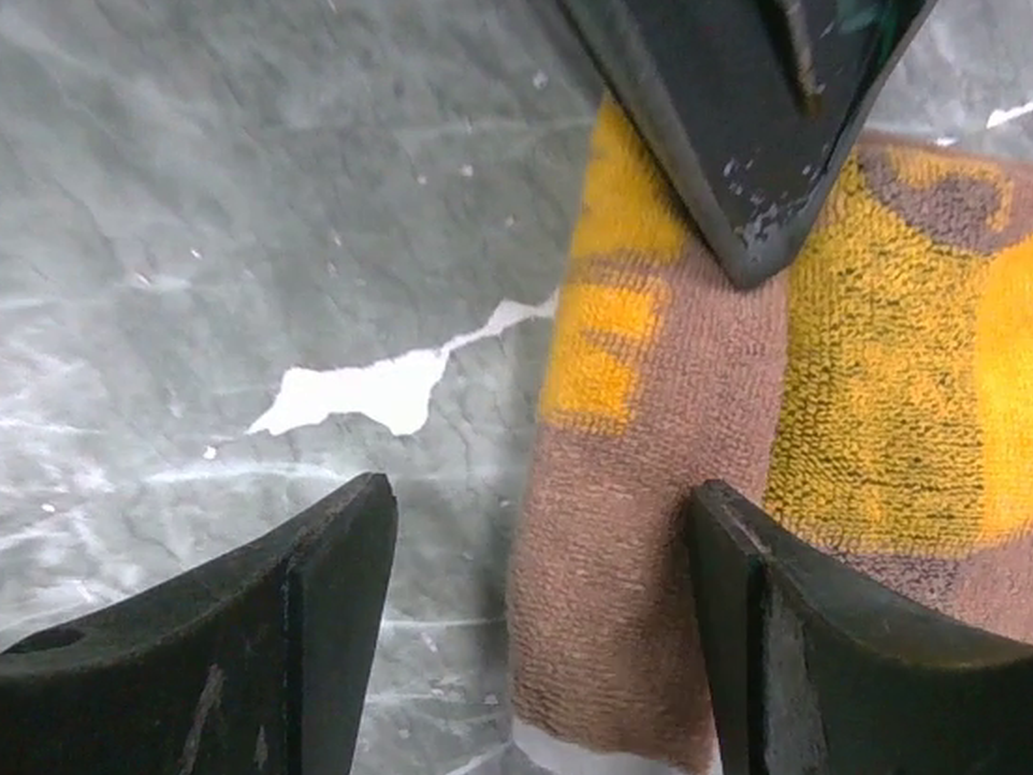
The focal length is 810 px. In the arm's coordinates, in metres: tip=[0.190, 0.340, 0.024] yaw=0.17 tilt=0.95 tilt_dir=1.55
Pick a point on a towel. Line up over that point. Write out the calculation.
Towel: pixel (1020, 399)
Going straight down, the gripper lands at: (539, 498)
Error right in the picture ≈ 0.102 m
Error up in the picture ≈ 0.020 m
Picture right, in the arm's axes = (cos(yaw), sin(yaw)) = (cos(0.17), sin(0.17)) = (0.986, 0.169)
Picture up, in the arm's axes = (-sin(yaw), cos(yaw)) = (-0.169, 0.986)
Move = error right * picture right + error up * picture up = 0.102 * (0.986, 0.169) + 0.020 * (-0.169, 0.986) = (0.097, 0.037) m
New position = tip + move = (0.190, 0.340) + (0.097, 0.037) = (0.287, 0.377) m
Distance to move = sqrt(0.097^2 + 0.037^2) = 0.104 m
Already lined up (within 0.02 m)? 0.104 >= 0.02, so no
